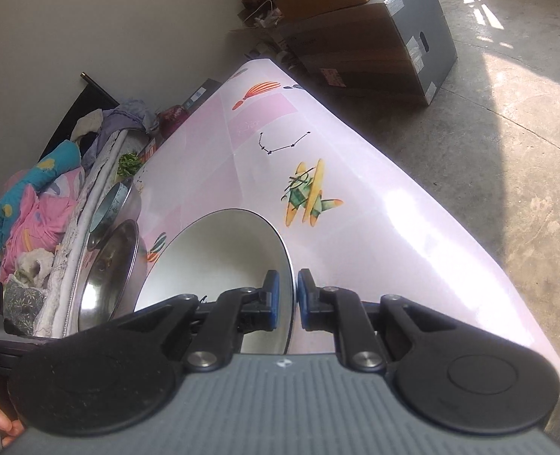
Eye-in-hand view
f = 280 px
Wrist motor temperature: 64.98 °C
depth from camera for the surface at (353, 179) 22 cm
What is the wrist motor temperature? 64.98 °C
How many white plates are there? There is one white plate.
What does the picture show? A black gripper holds the edge of a white plate over a pale, patterned tabletop, with metal bowls and a pile of cloth to the left and a cardboard box on the floor behind.
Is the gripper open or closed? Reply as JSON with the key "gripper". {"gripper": "closed"}
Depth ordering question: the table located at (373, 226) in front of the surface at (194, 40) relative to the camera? yes
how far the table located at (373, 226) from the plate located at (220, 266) 11 cm
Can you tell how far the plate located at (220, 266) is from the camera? 21 cm
